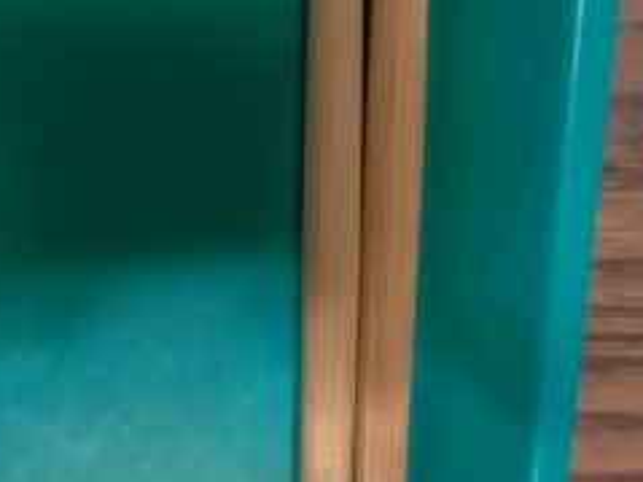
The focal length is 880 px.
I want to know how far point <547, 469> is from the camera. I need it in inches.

~4.4 in

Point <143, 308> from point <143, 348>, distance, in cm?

~0.6 cm

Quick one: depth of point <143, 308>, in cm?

~11.4 cm

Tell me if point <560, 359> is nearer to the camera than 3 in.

no

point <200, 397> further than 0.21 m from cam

no

